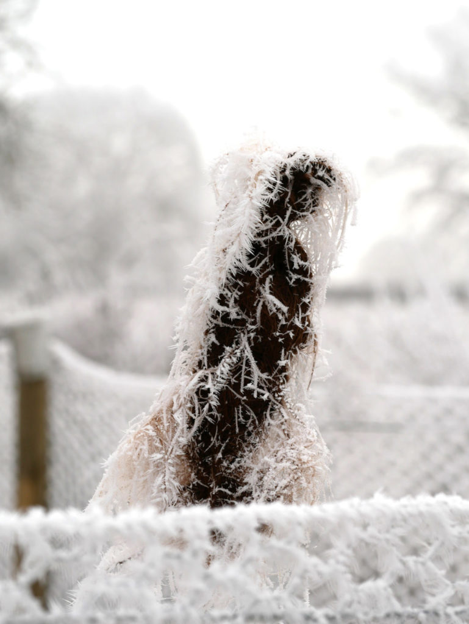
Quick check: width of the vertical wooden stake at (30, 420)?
0.2 ft.
